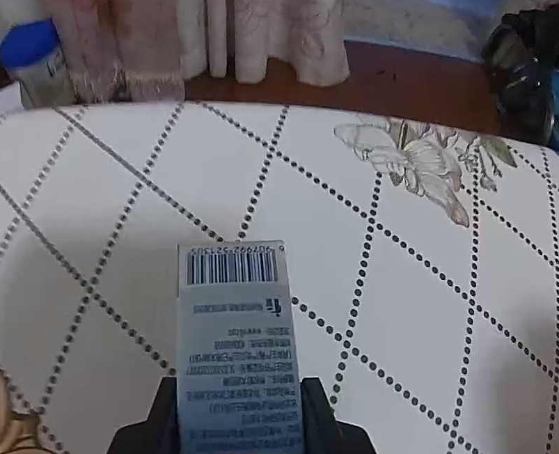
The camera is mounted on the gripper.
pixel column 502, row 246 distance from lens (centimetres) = 21
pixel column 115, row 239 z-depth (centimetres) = 19
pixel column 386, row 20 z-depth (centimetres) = 107
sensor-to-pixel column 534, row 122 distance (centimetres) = 78
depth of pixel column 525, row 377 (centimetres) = 17
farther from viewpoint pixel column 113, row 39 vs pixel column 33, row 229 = pixel column 113, row 39
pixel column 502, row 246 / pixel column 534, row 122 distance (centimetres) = 75
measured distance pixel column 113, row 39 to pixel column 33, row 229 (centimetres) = 67
